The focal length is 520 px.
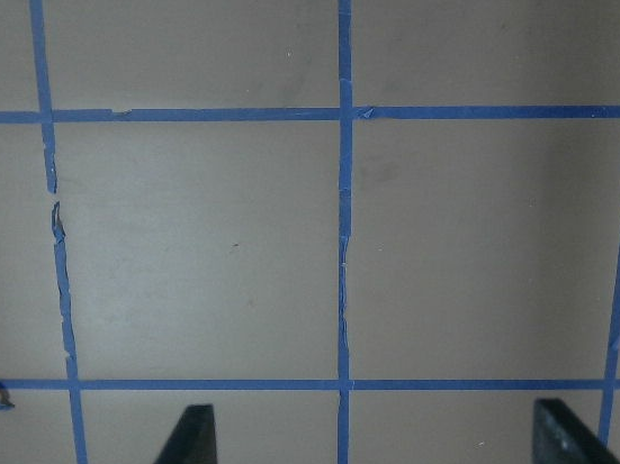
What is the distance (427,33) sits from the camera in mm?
408

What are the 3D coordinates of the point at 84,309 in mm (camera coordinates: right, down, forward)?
(-199, 69, 474)

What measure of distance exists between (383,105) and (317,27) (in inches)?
3.14

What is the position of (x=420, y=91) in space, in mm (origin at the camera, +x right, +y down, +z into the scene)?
(89, -114, 418)

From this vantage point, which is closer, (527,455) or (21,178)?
(21,178)

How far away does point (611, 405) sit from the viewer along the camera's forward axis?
0.47 metres

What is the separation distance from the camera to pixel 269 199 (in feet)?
1.46

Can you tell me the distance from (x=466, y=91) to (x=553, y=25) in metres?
0.08

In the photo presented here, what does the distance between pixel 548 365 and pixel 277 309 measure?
24.9 centimetres

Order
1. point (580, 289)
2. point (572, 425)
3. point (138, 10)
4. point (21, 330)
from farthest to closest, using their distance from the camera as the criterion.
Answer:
1. point (21, 330)
2. point (580, 289)
3. point (138, 10)
4. point (572, 425)

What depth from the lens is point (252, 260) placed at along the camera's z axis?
457mm

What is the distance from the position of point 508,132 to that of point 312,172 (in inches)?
6.47

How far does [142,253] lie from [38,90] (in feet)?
0.51

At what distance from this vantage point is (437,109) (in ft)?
1.38

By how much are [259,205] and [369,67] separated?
14.5cm

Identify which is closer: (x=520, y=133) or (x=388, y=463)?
(x=520, y=133)

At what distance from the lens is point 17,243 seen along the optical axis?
464 mm

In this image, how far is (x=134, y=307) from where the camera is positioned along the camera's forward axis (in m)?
0.47

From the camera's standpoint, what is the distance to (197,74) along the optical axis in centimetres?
42.5

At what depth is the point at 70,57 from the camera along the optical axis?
1.400 feet

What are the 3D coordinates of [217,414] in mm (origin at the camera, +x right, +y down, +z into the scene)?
(-85, 169, 491)

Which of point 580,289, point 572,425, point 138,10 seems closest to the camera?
point 572,425
